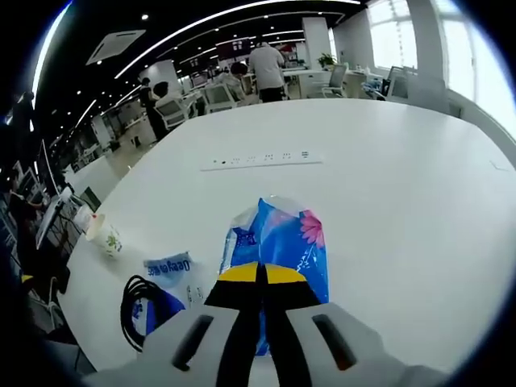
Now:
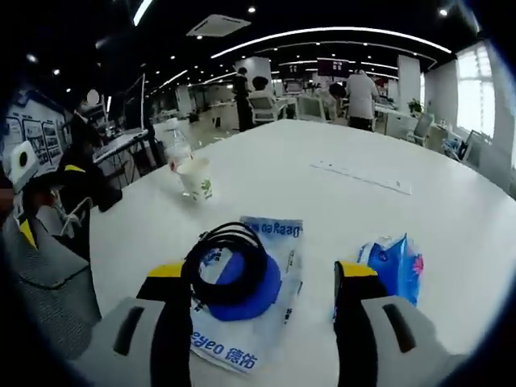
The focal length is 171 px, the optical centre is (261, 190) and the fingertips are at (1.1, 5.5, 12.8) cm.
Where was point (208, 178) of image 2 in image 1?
[110, 233]
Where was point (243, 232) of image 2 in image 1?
[141, 284]
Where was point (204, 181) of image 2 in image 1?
[108, 238]
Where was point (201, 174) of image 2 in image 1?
[103, 233]
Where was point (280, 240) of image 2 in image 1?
[177, 277]
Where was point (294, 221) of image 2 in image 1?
[181, 255]
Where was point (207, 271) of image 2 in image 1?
[139, 322]
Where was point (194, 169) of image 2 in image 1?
[97, 230]
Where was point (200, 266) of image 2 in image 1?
[133, 321]
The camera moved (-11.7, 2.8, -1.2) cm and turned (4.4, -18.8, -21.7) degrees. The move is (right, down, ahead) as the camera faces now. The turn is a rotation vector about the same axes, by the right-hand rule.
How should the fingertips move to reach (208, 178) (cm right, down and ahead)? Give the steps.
Match in image 1: (110, 233)
Lens distortion: too large to triangulate
Depth by eye ≈ 31.7 cm
Right of the camera ≈ -10.2 cm
Down from the camera ≈ -2.4 cm
From the fingertips = (right, down, depth) - fingertips = (-10.2, -2.4, 31.7) - (1.1, 5.5, 12.8) = (-11.3, -7.9, 18.9) cm
Would the fingertips close on that exact spot? no
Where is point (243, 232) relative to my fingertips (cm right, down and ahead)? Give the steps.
Match in image 1: (141, 284)
Lens distortion: too large to triangulate
Depth by eye ≈ 23.6 cm
Right of the camera = (x - centre x) · depth / focal length = (243 - 261) · 23.6 / 171 = -2.5 cm
Down from the camera = (y - centre y) · depth / focal length = (232 - 190) · 23.6 / 171 = 5.8 cm
From the fingertips = (right, down, depth) - fingertips = (-2.5, 5.8, 23.6) - (1.1, 5.5, 12.8) = (-3.6, 0.3, 10.8) cm
Would the fingertips close on that exact spot? no
